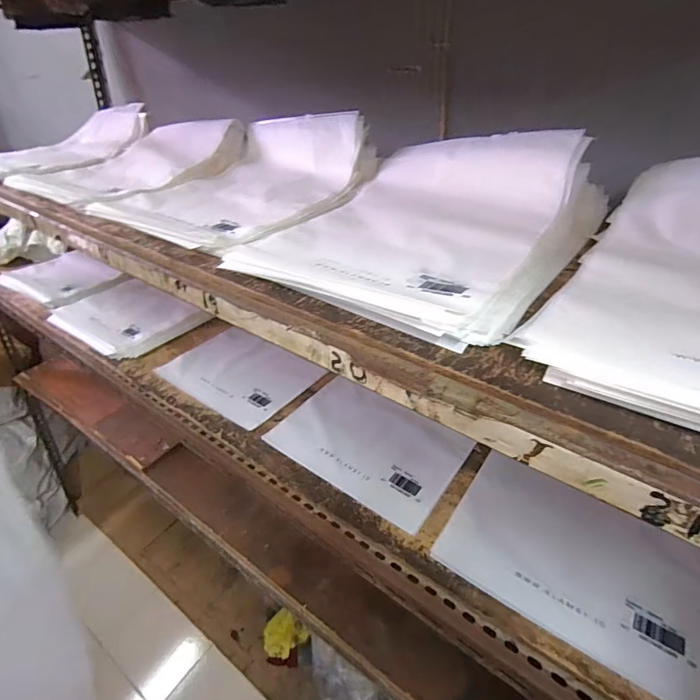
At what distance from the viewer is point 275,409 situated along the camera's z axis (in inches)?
30.55

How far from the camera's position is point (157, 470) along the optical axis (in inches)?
40.44

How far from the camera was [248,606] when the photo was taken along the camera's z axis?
1404 millimetres

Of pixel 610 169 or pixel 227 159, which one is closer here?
pixel 610 169

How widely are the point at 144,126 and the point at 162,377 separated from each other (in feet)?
2.084

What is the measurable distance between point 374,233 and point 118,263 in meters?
0.365

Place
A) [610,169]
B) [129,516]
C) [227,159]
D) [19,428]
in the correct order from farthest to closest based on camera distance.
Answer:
1. [129,516]
2. [19,428]
3. [227,159]
4. [610,169]

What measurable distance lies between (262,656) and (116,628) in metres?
0.619

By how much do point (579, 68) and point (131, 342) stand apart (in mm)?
984

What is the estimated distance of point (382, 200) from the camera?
0.639 m

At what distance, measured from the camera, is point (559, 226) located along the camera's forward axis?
50.6 cm

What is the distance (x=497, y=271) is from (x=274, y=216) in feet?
1.150

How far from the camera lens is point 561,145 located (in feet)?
1.726

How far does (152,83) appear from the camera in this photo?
122.1cm

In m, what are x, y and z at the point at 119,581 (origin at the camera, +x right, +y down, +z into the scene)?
(-0.851, 0.857, 1.555)

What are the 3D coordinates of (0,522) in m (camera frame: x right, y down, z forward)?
(-0.309, 0.153, 0.373)

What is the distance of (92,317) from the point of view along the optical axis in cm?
99.4

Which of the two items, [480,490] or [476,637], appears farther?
[480,490]

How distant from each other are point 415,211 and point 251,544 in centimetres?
72.7

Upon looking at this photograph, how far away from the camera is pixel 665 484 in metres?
0.257

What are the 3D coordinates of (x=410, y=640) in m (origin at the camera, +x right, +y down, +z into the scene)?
(0.098, 0.474, 0.688)

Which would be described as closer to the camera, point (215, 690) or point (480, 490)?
point (480, 490)

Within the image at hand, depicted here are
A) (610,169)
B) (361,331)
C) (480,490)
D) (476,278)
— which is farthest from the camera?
(610,169)
